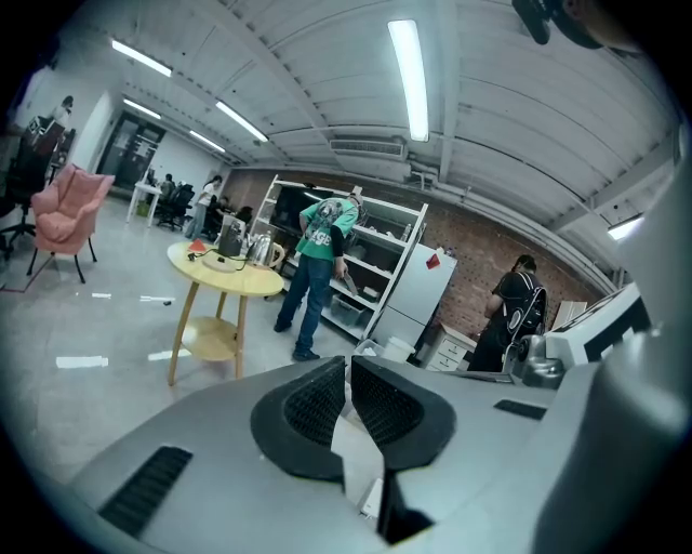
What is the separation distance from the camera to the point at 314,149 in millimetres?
3088

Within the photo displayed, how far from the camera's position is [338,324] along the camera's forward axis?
208.0 cm

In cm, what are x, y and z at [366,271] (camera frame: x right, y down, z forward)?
(32.6, -7.7, 269.4)

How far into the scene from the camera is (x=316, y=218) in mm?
1412

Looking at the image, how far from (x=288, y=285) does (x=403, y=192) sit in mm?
2568

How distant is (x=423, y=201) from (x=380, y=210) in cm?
84.1

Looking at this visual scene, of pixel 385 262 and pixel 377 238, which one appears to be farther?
pixel 385 262

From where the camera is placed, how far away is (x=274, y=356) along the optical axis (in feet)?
4.108

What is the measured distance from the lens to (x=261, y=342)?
1336mm

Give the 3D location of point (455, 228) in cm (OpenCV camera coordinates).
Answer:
(171.1, -73.5, 222.5)

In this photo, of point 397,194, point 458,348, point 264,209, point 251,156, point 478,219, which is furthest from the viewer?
point 251,156

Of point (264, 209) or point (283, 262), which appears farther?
point (264, 209)

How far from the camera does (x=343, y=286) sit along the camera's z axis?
226.7cm

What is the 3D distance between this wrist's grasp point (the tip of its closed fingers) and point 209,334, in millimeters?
1071

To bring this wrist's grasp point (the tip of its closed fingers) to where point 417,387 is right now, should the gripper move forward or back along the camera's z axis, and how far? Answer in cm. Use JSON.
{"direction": "back", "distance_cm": 4.9}

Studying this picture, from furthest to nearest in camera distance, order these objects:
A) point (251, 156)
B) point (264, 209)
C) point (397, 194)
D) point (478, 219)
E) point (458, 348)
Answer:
point (251, 156) → point (264, 209) → point (397, 194) → point (478, 219) → point (458, 348)

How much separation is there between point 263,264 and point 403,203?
2.511m

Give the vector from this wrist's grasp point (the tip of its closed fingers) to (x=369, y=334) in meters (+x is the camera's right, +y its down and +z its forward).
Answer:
(0.282, 0.699, 1.880)

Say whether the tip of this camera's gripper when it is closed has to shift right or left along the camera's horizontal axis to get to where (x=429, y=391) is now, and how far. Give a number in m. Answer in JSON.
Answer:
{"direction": "right", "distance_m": 0.028}

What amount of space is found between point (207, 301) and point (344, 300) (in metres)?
1.640

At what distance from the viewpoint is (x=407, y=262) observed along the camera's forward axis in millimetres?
1930

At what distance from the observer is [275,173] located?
389.0cm

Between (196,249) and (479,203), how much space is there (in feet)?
9.994

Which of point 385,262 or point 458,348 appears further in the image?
point 385,262

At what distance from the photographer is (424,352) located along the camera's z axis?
2149 millimetres

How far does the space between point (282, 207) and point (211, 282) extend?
7.893ft

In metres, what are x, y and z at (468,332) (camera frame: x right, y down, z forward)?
(1.816, 0.849, 2.018)
